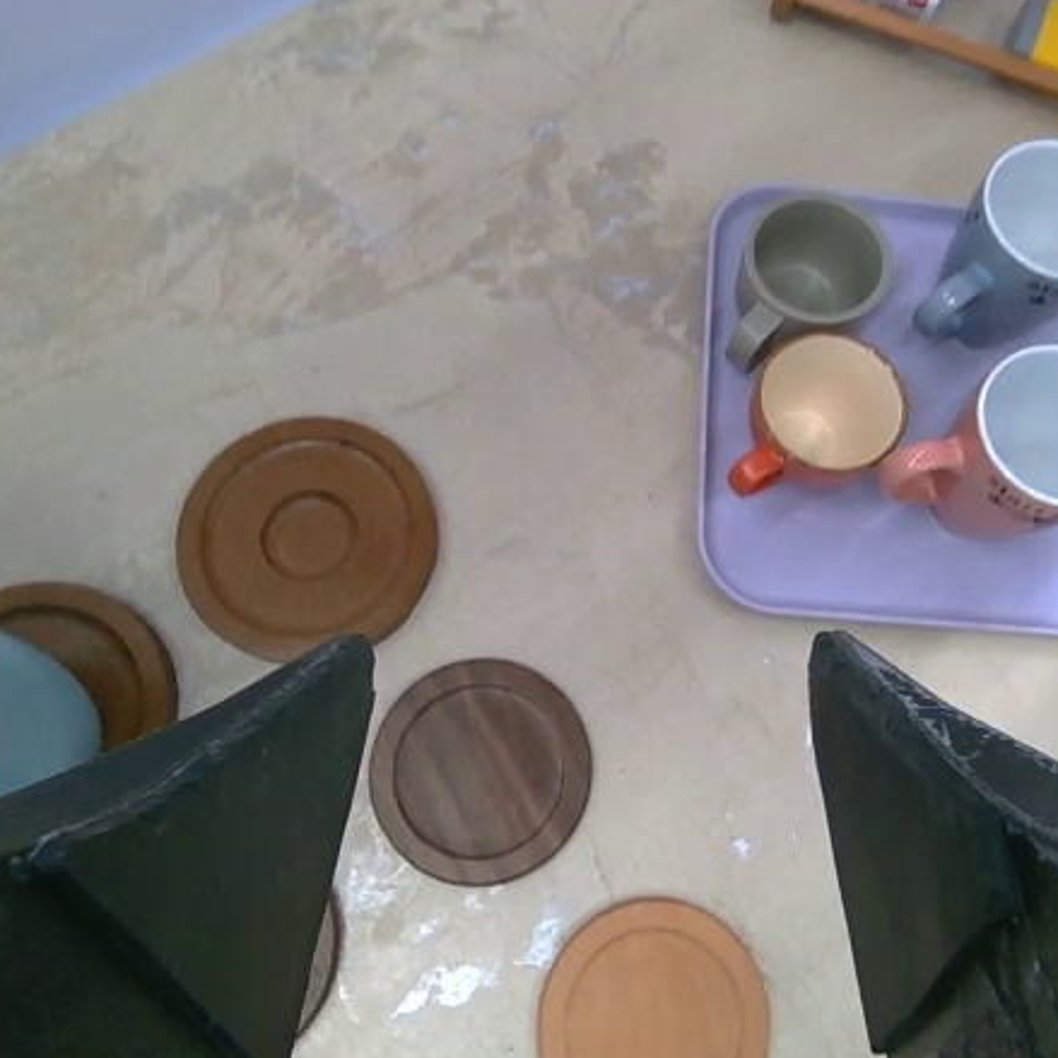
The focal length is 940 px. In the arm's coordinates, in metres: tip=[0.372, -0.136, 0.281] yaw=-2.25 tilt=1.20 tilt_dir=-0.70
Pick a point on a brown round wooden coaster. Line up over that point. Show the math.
Brown round wooden coaster: pixel (480, 753)
Spot straight below the gripper: (576, 778)
Error right in the image: about -0.039 m
Error up in the image: about 0.011 m
Image right, in the arm's axes = (cos(yaw), sin(yaw)) = (cos(-2.25), sin(-2.25)) = (-0.628, -0.778)
Image up, in the arm's axes = (-sin(yaw), cos(yaw)) = (0.778, -0.628)
Move = error right * image right + error up * image up = -0.039 * (-0.628, -0.778) + 0.011 * (0.778, -0.628) = (0.033, 0.023) m
Goal = tip + move = (0.372, -0.136) + (0.033, 0.023) = (0.405, -0.113) m
Length of the move = sqrt(0.033^2 + 0.023^2) = 0.040 m
Lined up already (within 0.02 m)? 0.040 >= 0.02, so no
